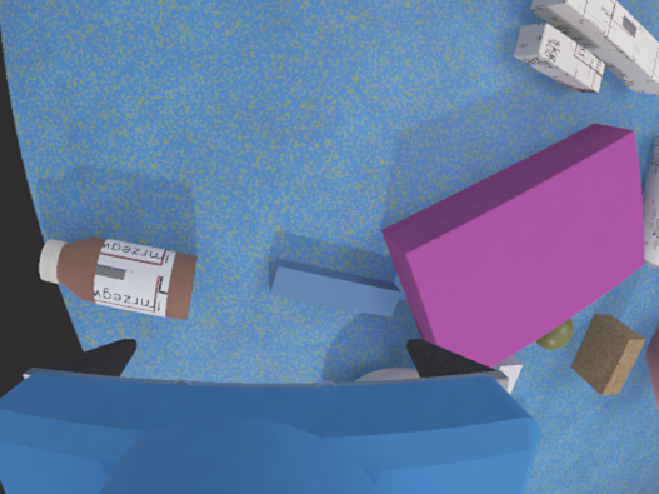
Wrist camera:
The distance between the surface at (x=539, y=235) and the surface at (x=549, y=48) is 14.2 centimetres.
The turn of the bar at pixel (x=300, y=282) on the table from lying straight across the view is 18°.
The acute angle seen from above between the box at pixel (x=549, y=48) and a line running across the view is 18°.
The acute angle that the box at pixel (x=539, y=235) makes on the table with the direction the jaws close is 24°.
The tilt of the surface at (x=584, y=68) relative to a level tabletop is 0°.
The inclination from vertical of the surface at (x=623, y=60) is 1°.
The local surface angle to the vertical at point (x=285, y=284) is 90°.
